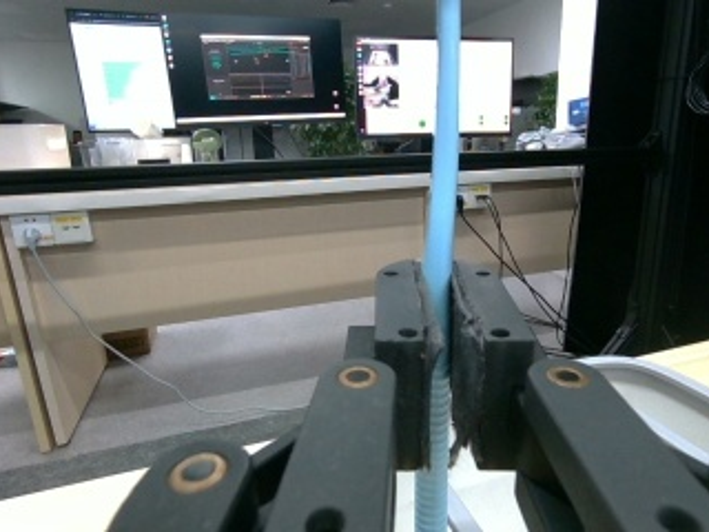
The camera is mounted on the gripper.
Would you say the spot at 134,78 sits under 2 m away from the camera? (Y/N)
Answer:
N
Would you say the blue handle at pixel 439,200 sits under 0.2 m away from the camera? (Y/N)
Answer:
Y
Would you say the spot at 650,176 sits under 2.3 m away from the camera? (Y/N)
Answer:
Y
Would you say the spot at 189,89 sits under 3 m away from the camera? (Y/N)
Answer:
Y
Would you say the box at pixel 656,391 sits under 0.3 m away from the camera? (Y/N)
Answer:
Y
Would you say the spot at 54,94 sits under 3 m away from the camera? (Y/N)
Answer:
N
